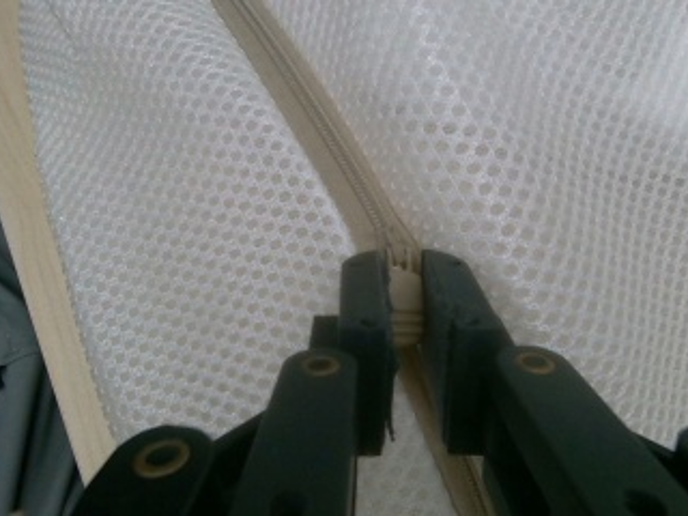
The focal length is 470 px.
**Question:** I want to know how far point column 26, row 388 is from the camera. Round it.
**Answer:** Approx. 21cm.

**Question:** Camera-to-zipper track seen at column 302, row 119 range? Round it.
**Answer:** Approx. 13cm.

**Question:** Which is closer to where the photo was taken from, point column 392, row 115 or point column 523, row 289?
**Answer:** Point column 523, row 289.

**Question:** distance from camera to point column 168, row 478? Round it.
**Answer:** Approx. 5cm.

**Question:** Given point column 63, row 297 and point column 149, row 327, return the one closer to the camera.
**Answer:** Point column 149, row 327.

**Question:** Find the distance between point column 656, row 185 and the camera. Round it.
**Answer:** Approx. 14cm.

